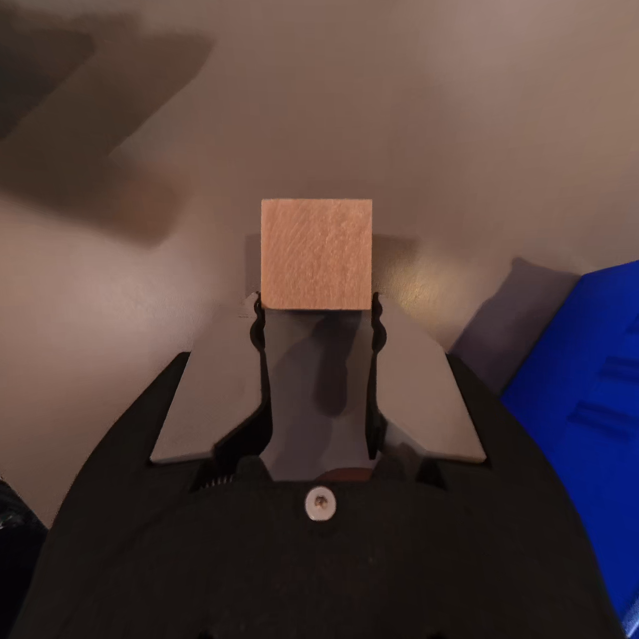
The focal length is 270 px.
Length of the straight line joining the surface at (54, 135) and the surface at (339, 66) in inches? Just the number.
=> 7.4
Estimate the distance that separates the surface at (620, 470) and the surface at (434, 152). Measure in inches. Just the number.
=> 7.1
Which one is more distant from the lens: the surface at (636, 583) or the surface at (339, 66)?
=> surface at (339, 66)
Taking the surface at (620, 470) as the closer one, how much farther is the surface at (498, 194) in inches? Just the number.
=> 3.0
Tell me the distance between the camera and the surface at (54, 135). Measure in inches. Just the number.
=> 6.7
